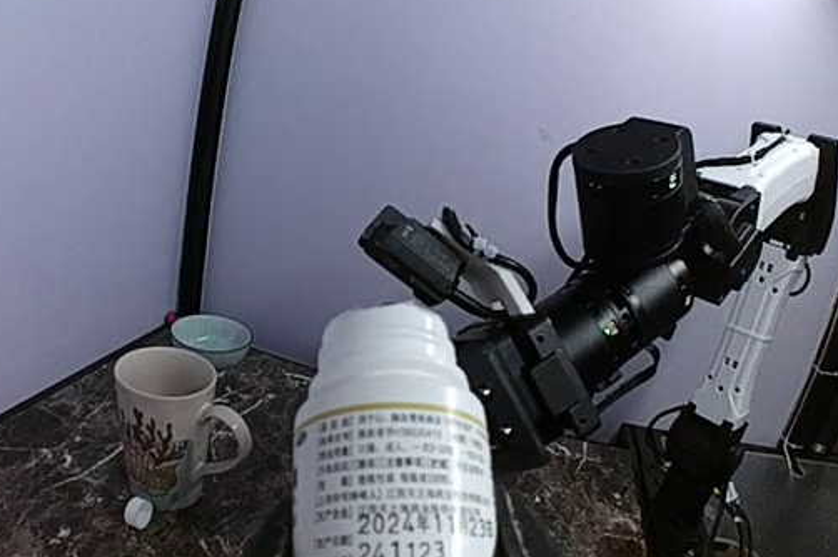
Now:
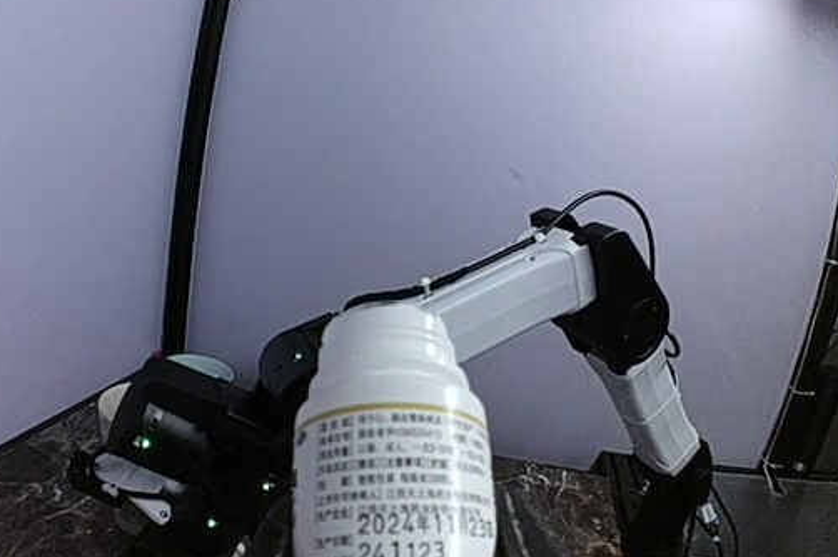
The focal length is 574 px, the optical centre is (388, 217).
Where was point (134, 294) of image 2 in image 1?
[149, 254]
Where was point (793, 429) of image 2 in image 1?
[815, 410]
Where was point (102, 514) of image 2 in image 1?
[113, 481]
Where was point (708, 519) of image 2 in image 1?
[729, 498]
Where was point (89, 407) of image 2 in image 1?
[102, 369]
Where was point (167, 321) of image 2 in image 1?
[183, 283]
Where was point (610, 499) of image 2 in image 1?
[631, 473]
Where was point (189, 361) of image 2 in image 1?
[204, 322]
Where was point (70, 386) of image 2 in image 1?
[82, 348]
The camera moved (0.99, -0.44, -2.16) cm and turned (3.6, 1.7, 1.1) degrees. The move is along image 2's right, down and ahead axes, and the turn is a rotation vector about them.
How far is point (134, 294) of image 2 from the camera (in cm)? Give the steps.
Match in image 1: (149, 254)
Lens distortion: too large to triangulate
Estimated depth: about 82.2 cm
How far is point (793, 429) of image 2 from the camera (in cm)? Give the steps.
Match in image 1: (815, 410)
Lens distortion: too large to triangulate
Estimated depth: about 70.5 cm
